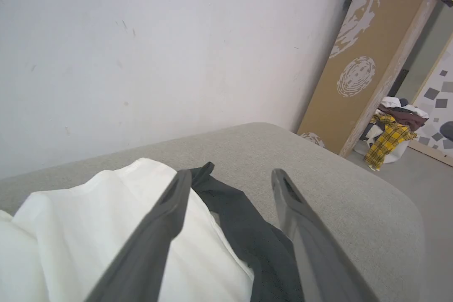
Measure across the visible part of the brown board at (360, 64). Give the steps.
Physical span: about 31.0 cm
Endpoints: (332, 49), (393, 81)
Span in the image = sqrt((393 - 332)^2 + (81 - 49)^2) = 69 px
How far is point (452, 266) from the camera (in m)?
0.830
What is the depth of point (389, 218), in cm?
34.5
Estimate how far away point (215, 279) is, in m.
0.199
